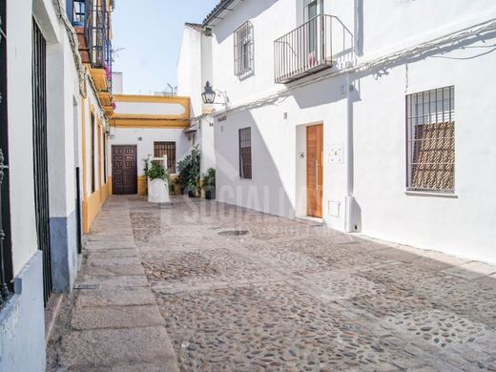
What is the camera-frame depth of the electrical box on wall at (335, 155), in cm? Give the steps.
Edges: (335, 144), (335, 163)
Actual size parallel to the image plane ≈ 36.4 cm
Size in the image = 163 - 144 = 19 px
Focal length ≈ 460 px
Depth = focal length × actual size / size in the image = 460 × 36.4 / 19 = 881.3 cm
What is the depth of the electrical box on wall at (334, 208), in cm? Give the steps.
Edges: (333, 200), (334, 216)
Actual size parallel to the image plane ≈ 31.9 cm
Size in the image = √((334 - 333)² + (216 - 200)²) = 16 px
Depth = focal length × actual size / size in the image = 460 × 31.9 / 16 = 917.1 cm
